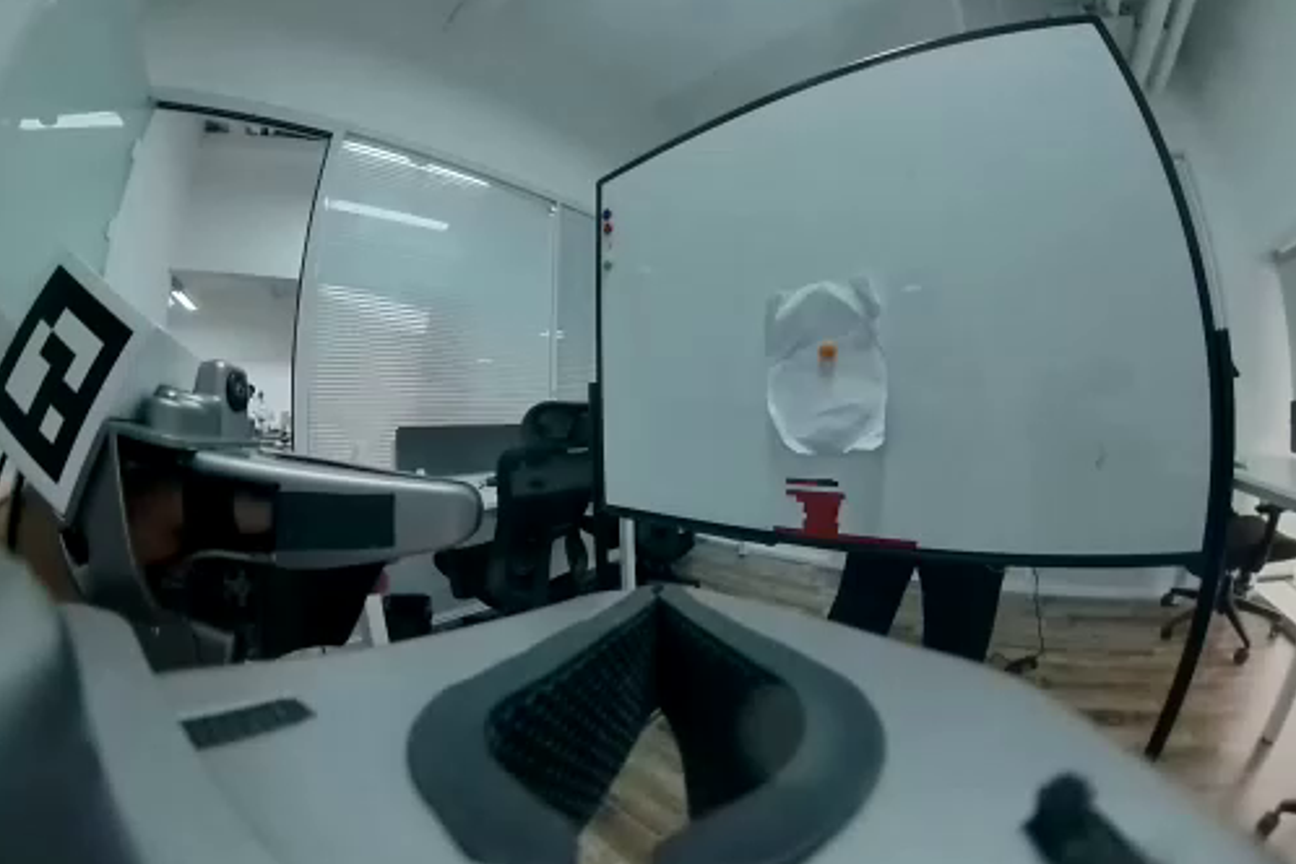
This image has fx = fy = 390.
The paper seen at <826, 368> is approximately 20 cm in width.
